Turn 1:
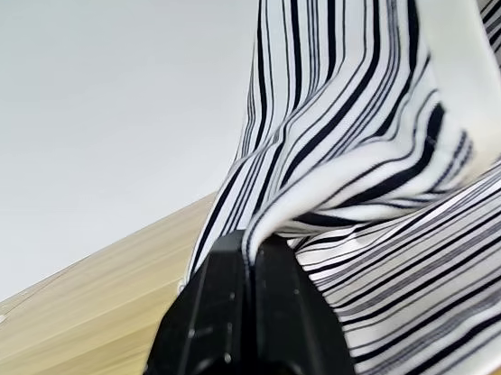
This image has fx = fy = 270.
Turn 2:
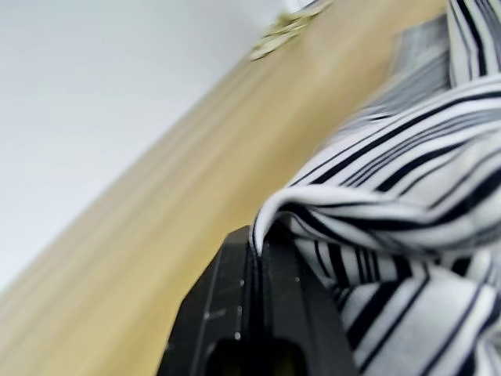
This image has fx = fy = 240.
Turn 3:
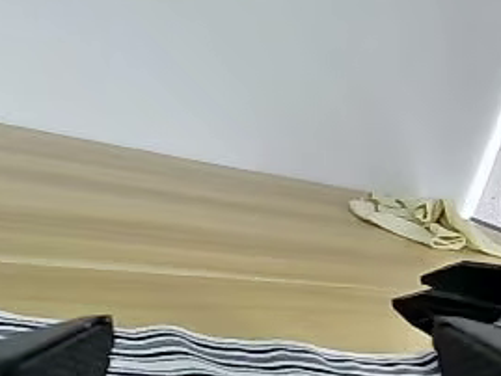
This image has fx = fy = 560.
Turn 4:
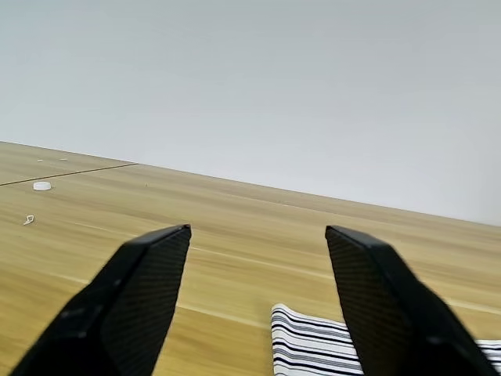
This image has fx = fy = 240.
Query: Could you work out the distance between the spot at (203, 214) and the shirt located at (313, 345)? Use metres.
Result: About 0.313 m, straight-line.
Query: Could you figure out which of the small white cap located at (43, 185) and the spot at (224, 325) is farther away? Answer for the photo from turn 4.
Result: It would be the small white cap located at (43, 185).
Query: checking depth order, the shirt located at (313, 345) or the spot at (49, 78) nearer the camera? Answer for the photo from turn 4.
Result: It looks like the shirt located at (313, 345) is nearer.
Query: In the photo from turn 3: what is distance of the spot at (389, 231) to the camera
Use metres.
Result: The camera is 0.768 m from the spot at (389, 231).
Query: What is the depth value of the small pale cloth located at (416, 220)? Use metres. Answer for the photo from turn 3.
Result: Roughly 0.849 m.
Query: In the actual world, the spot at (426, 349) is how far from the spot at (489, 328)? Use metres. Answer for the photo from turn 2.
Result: Straight line: 0.019 m.
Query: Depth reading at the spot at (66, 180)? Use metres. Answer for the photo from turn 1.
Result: Its depth is about 0.543 m.
